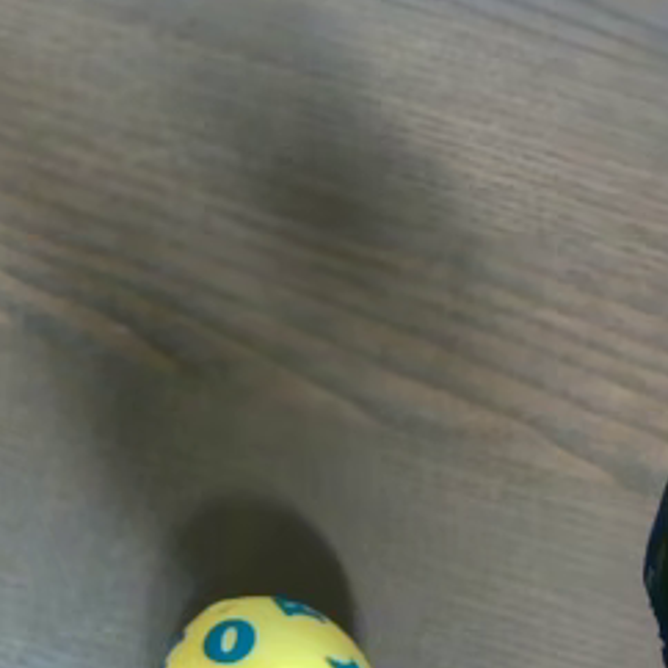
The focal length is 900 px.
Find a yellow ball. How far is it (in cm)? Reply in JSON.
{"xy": [263, 647], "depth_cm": 23.5}
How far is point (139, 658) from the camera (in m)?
0.278
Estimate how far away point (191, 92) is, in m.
0.374
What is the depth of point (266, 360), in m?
0.326
